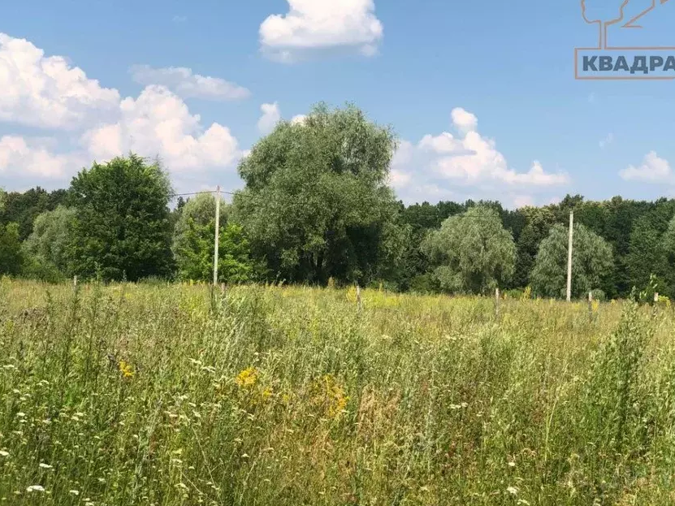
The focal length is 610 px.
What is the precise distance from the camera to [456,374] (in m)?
6.68

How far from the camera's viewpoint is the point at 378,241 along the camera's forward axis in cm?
4163

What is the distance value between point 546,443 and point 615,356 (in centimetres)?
111

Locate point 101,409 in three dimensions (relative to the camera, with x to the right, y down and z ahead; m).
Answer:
(-1.56, 1.04, 4.13)

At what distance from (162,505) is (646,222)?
82.3 meters

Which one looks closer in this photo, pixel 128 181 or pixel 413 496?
pixel 413 496

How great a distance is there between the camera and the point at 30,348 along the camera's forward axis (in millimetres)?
5202

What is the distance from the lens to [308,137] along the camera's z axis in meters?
41.5

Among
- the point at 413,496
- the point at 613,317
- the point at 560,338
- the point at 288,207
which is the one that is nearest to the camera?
the point at 413,496

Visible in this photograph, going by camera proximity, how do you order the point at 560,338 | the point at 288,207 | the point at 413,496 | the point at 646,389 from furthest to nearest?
the point at 288,207 > the point at 560,338 > the point at 646,389 > the point at 413,496

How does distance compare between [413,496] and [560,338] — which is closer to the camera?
[413,496]

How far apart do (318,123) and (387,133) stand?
5.00m

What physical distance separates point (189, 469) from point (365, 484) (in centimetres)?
114

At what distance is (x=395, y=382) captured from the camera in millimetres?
6043

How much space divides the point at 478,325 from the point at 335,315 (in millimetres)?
3248

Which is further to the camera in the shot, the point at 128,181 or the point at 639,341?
the point at 128,181

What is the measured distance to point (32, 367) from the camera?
4.65 metres

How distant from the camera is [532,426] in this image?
5.30 metres

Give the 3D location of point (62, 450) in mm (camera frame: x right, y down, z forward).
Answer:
(-1679, 1209, 3838)

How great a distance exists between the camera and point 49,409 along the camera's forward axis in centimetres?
416

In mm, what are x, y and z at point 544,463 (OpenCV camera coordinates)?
(1568, 1592, 4558)

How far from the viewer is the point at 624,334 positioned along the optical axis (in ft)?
17.3

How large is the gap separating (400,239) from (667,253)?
36.3 metres
